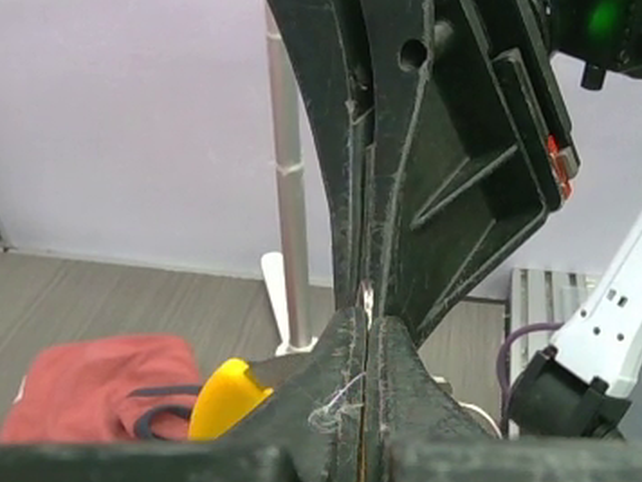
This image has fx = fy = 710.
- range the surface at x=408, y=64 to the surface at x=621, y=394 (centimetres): 41.9
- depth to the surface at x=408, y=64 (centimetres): 18.9
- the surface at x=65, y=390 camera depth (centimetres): 70.3
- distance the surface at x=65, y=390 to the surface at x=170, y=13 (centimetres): 40.6
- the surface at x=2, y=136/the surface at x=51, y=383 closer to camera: surface at x=51, y=383
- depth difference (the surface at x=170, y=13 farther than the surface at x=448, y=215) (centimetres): 58.4
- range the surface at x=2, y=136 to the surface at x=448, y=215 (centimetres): 86.2
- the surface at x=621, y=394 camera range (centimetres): 51.7
